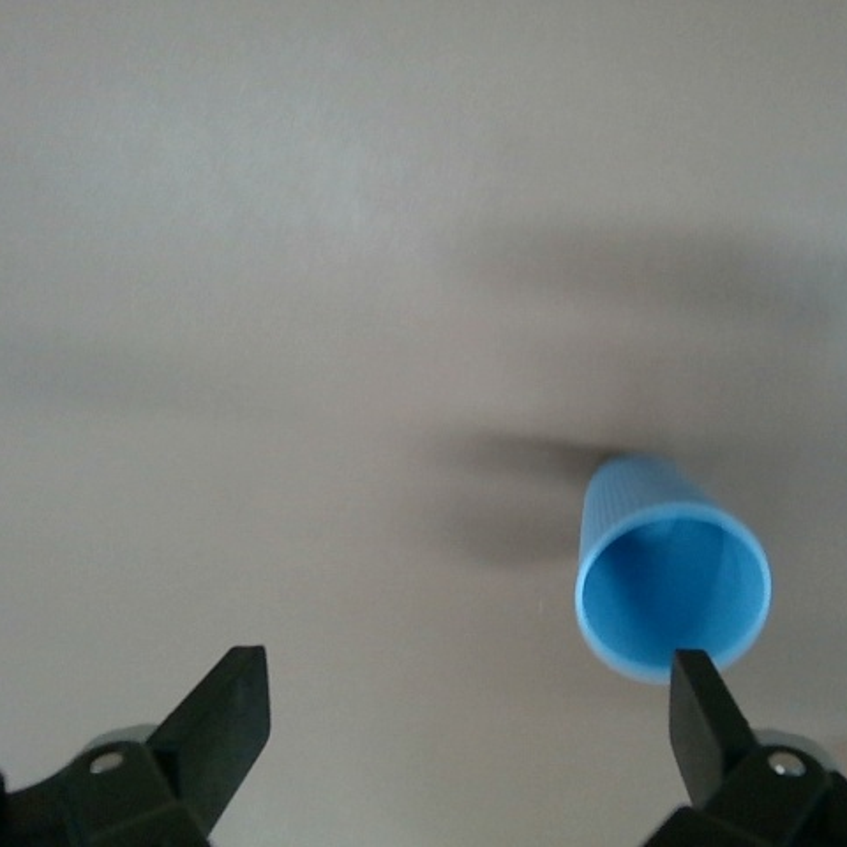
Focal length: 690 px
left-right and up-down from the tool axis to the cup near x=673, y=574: Right: 3.9 in, down: 1.4 in.
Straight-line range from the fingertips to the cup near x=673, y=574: 9.2 in.
